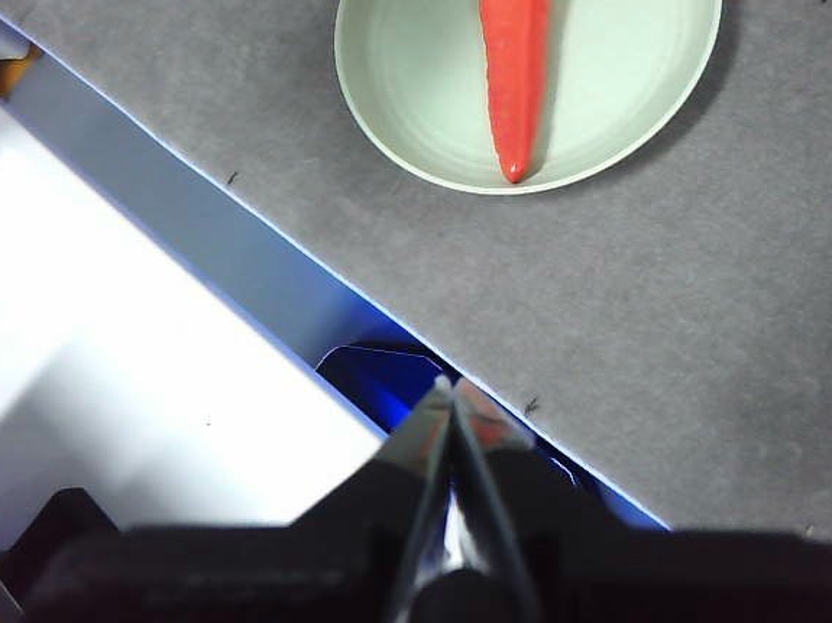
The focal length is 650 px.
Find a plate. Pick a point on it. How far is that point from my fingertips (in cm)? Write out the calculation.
Where the fingertips would meet: at (453, 399), depth ≈ 13.4 cm
Plate: at (618, 90), depth ≈ 33.6 cm
Forward = object depth - fingertip depth = 33.6 - 13.4 = 20.2 cm
Right of the fingertips ≈ 8.4 cm
Down from the fingertips ≈ -12.0 cm
Distance = sqrt(forward^2 + right^2 + down^2) = sqrt(20.2^2 + 8.4^2 + (-12.0)^2) = 25.0 cm
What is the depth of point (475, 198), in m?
0.35
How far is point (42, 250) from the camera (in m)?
0.41
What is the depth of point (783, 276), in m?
0.30
